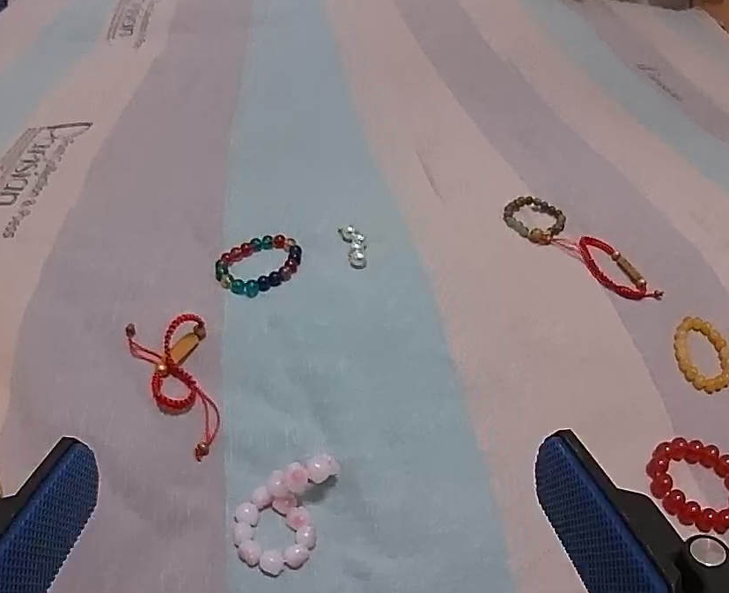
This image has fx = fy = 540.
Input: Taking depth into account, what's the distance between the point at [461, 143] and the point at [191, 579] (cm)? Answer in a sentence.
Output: The real-world distance between the point at [461, 143] and the point at [191, 579] is approximately 51.0 centimeters.
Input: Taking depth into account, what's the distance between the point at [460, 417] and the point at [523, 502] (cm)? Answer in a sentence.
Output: The real-world distance between the point at [460, 417] and the point at [523, 502] is approximately 6.5 centimeters.
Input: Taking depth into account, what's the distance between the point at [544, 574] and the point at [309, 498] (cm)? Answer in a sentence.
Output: The real-world distance between the point at [544, 574] and the point at [309, 498] is approximately 13.2 centimeters.
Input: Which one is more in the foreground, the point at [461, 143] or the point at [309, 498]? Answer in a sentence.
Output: Of the point at [461, 143] and the point at [309, 498], nearest the camera position is the point at [309, 498].
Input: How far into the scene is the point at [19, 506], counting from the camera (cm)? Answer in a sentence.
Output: The point at [19, 506] has a depth from the camera of 7.3 centimeters.
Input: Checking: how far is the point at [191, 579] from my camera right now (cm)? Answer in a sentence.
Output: Measured from the camera, the point at [191, 579] is 22.9 centimeters away.
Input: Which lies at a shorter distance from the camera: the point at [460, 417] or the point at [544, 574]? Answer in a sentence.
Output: In this photo, of the point at [460, 417] and the point at [544, 574], the one closer to the camera is the point at [544, 574].
